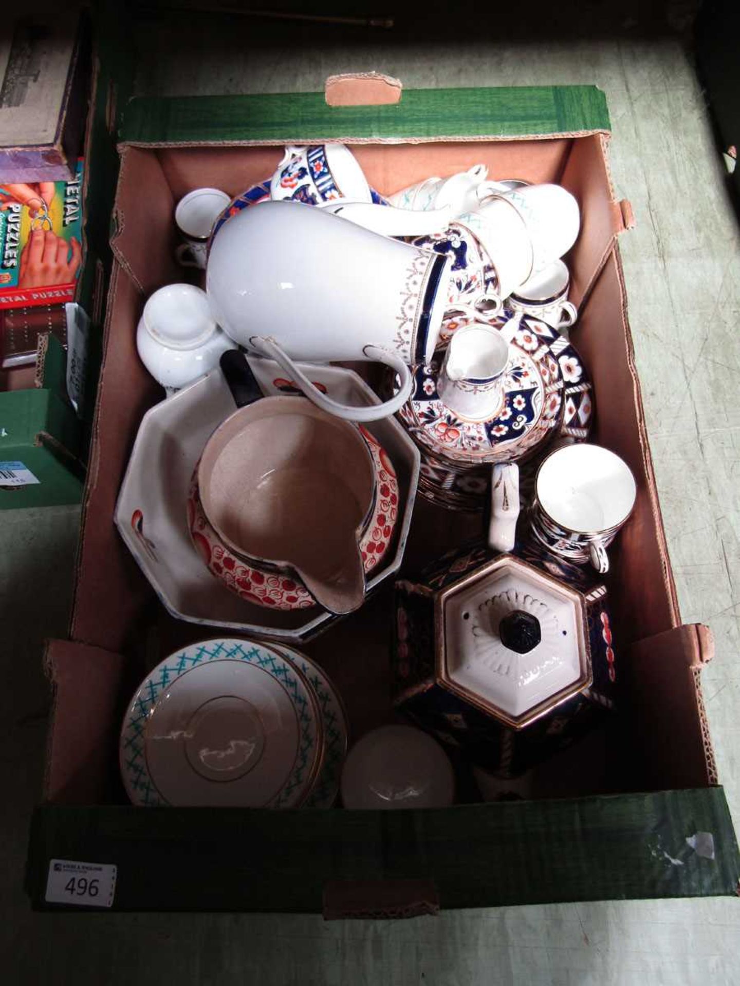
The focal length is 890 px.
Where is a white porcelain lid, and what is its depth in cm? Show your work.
Position in the image: (501, 660)
Endpoints: (474, 583), (551, 695)
Apparent size = sqrt((551 - 474)^2 + (695 - 583)^2) = 136 px
Physical size: about 8.0 cm
Depth = focal length * physical size / apparent size = 890 * 8.0 / 136 = 52.4 cm
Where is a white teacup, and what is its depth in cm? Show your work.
Position in the image: (581, 503)
Endpoints: (569, 560), (593, 444)
Apparent size = sqrt((593 - 569)^2 + (560 - 444)^2) = 118 px
Physical size: about 8.2 cm
Depth = focal length * physical size / apparent size = 890 * 8.2 / 118 = 61.8 cm
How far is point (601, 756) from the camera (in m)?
0.645
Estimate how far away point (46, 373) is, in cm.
64.1
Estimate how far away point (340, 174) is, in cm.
63.5
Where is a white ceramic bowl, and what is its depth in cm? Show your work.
Position in the image: (396, 771)
Endpoints: (343, 771), (452, 771)
Apparent size = 452 - 343 = 109 px
Physical size: about 7.3 cm
Depth = focal length * physical size / apparent size = 890 * 7.3 / 109 = 59.6 cm
